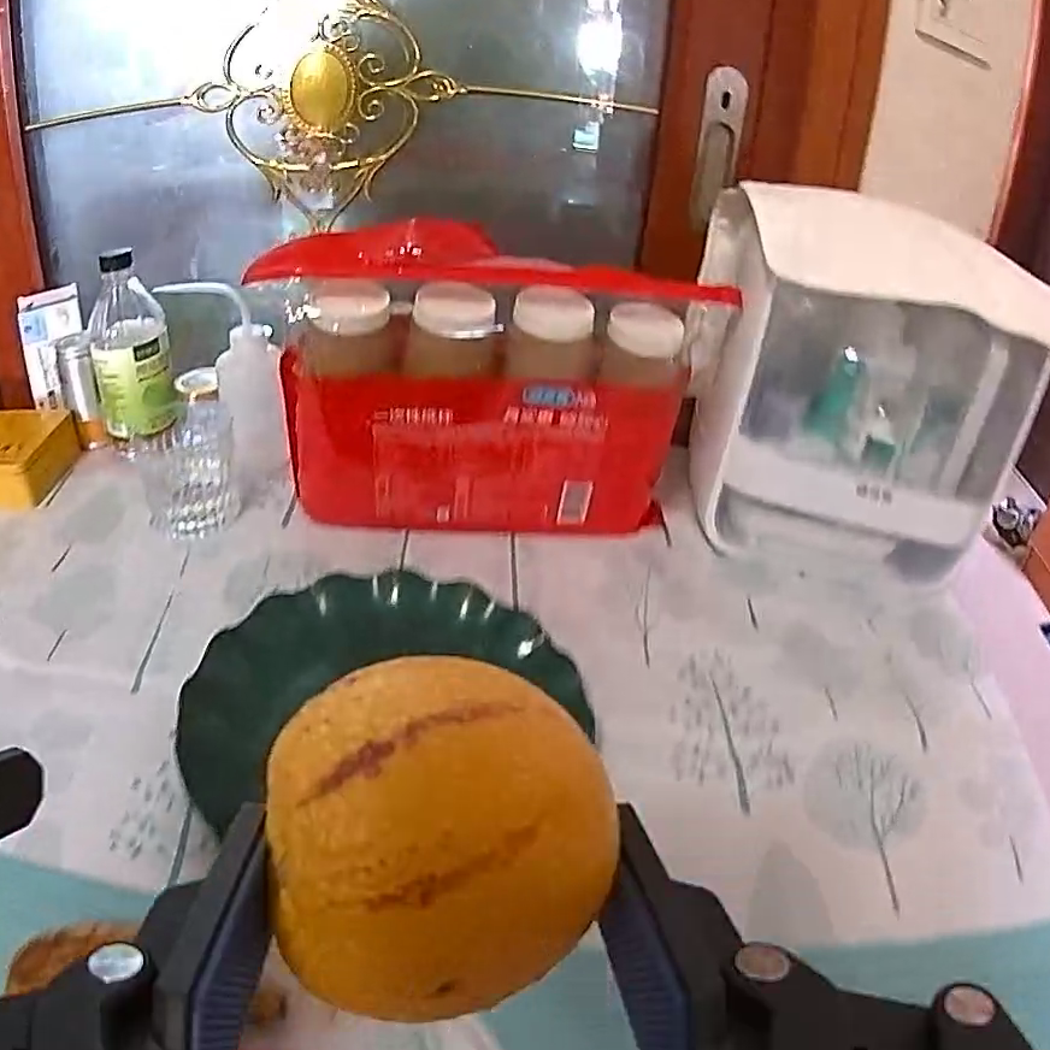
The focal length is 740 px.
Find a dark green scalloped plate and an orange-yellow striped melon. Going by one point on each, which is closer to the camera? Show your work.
Dark green scalloped plate: at (296, 643), depth: about 47.2 cm
Orange-yellow striped melon: at (443, 839), depth: about 9.3 cm
Compare the depths: 9.3 < 47.2
Closer: orange-yellow striped melon
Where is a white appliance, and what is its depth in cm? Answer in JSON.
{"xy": [871, 399], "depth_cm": 46.1}
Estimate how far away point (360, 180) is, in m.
0.573
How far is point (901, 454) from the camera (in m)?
0.464
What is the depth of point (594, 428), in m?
0.492
